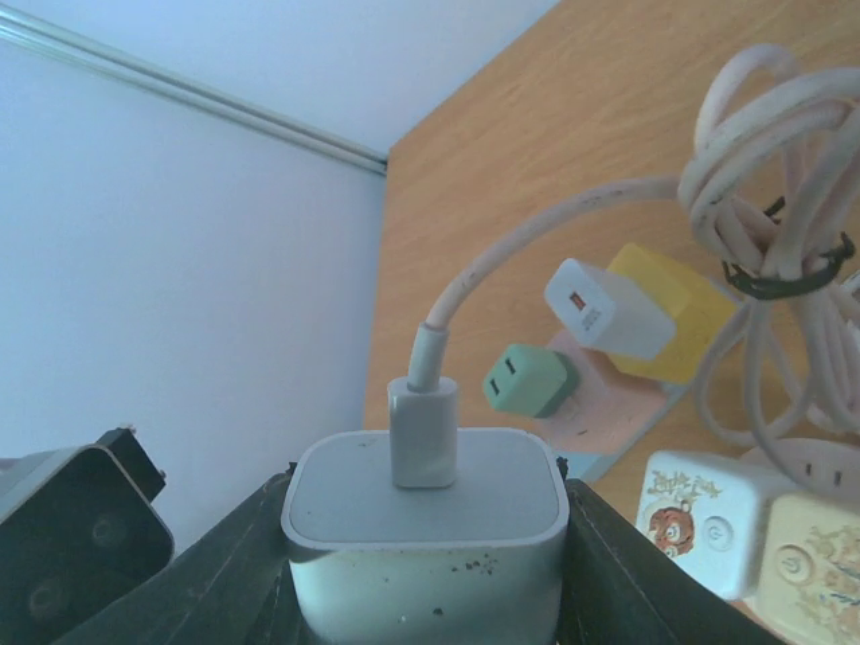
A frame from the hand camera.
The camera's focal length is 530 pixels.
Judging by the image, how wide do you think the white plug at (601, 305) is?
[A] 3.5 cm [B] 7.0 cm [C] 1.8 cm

B

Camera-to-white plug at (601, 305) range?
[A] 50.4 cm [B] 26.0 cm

B

